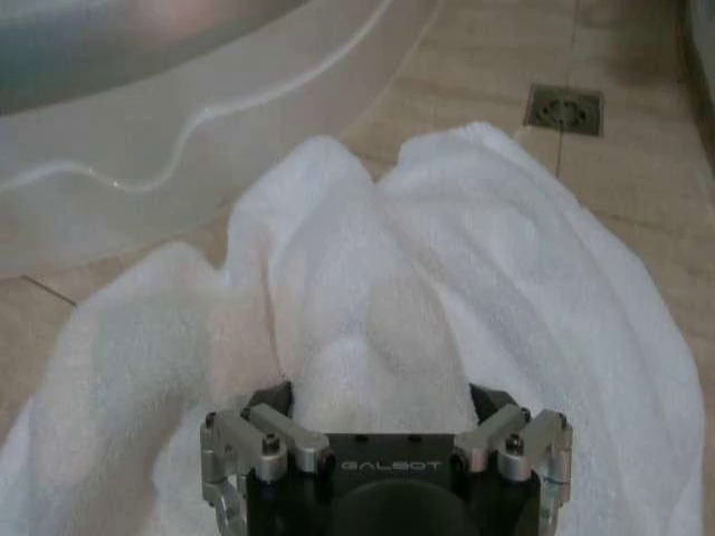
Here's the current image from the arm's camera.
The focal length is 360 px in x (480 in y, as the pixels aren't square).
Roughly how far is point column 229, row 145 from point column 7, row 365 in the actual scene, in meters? 0.28 metres
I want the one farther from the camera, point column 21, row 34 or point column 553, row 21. point column 553, row 21
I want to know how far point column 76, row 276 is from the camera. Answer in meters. 0.42 metres
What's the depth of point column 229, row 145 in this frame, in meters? 0.43 metres
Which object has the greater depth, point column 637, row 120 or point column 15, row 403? point column 637, row 120
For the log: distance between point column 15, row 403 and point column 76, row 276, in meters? 0.12 metres
